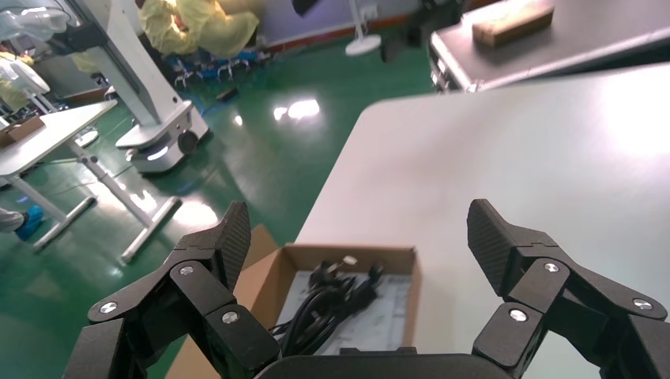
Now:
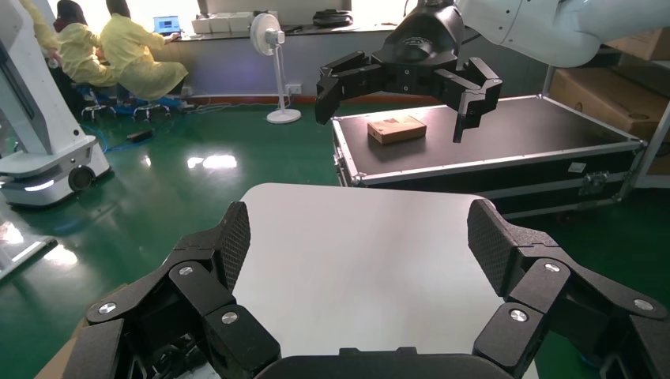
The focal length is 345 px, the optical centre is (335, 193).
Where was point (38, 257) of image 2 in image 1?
[170, 216]
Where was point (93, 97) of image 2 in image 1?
[181, 66]
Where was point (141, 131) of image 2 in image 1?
[228, 90]
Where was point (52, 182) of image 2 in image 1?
[166, 149]
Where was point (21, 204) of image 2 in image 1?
[148, 172]
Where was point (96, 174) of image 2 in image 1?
[199, 136]
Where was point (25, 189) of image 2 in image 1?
[148, 158]
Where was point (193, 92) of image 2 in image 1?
[268, 41]
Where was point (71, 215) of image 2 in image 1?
[187, 177]
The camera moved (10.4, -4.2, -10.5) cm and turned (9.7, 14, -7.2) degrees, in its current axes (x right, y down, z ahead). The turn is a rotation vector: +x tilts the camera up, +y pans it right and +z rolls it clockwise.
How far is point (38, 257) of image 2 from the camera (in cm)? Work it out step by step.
Same point in image 1: (170, 216)
Lens distortion: small
Without the rotation = (170, 216) rotated by (-9.7, -14, 7.2) degrees = (38, 254)
Disparity in y = 254 − 257 = -3 px, too small to triangulate
Estimated depth ≈ 185.2 cm
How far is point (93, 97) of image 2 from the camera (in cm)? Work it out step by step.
Same point in image 1: (181, 66)
Lens distortion: small
Without the rotation = (181, 66) rotated by (-9.7, -14, 7.2) degrees = (94, 91)
Disparity in y = 91 − 97 = -6 px, too small to triangulate
Estimated depth ≈ 386.2 cm
